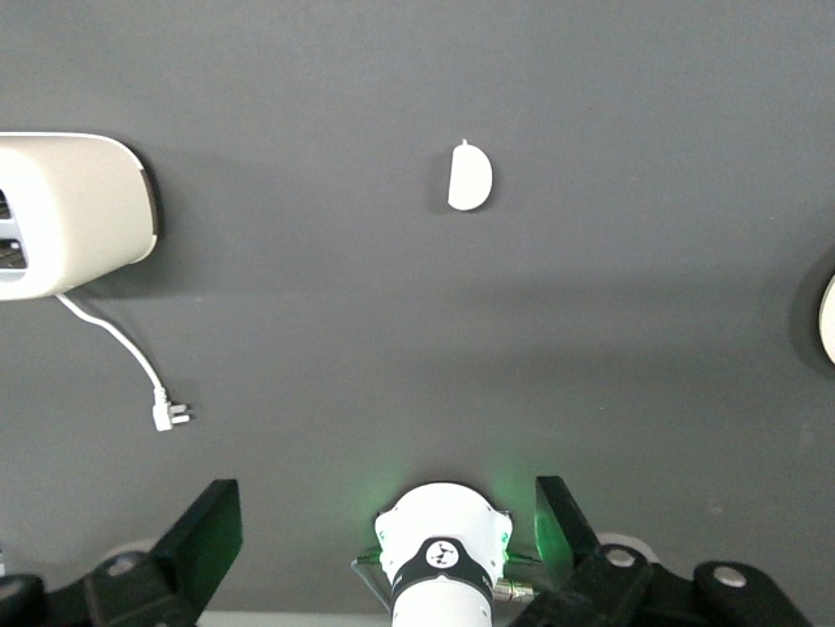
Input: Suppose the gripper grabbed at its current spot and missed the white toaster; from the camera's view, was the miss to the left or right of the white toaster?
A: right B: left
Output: A
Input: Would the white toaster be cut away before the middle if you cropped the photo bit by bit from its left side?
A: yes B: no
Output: A
